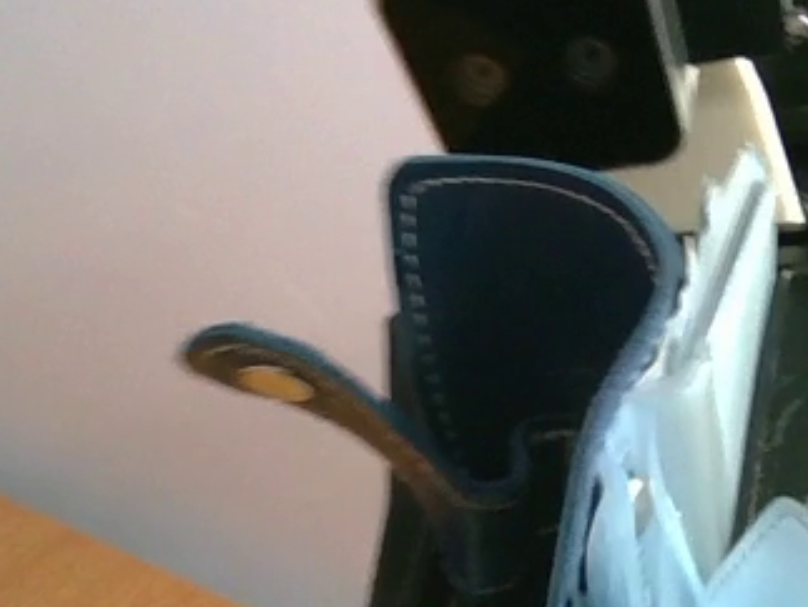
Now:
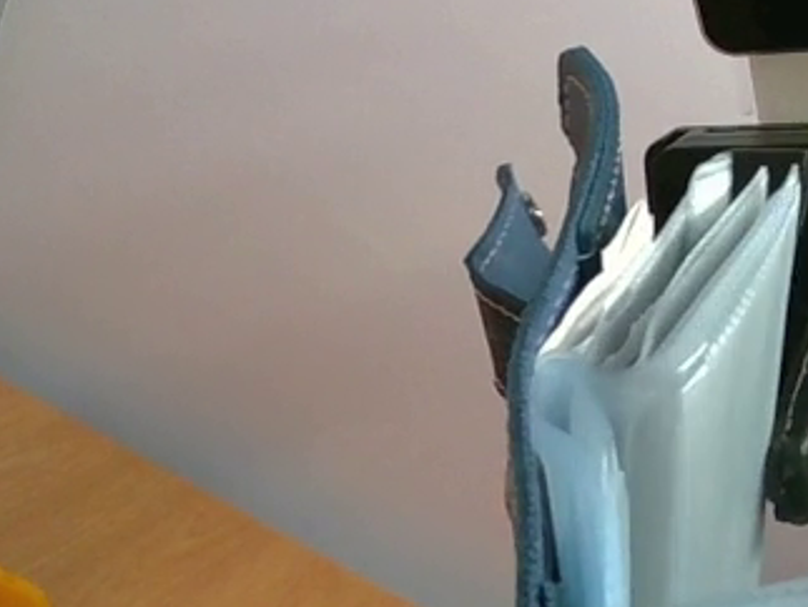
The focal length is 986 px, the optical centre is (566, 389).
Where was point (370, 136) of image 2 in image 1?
[294, 199]
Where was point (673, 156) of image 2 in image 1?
moved
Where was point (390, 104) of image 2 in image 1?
[312, 166]
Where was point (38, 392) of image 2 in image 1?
out of view
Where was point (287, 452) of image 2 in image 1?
[229, 518]
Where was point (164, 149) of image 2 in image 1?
[88, 222]
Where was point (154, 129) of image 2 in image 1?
[77, 203]
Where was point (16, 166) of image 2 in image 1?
out of view
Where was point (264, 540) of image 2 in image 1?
out of view
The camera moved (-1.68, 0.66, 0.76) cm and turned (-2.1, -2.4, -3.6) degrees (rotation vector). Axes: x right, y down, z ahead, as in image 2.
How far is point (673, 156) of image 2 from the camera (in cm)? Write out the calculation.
In image 1: it moved, so can't triangulate
Estimated depth ≈ 21.1 cm
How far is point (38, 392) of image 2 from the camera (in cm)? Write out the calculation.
In image 1: out of view, so can't triangulate
Estimated depth ≈ 83.4 cm
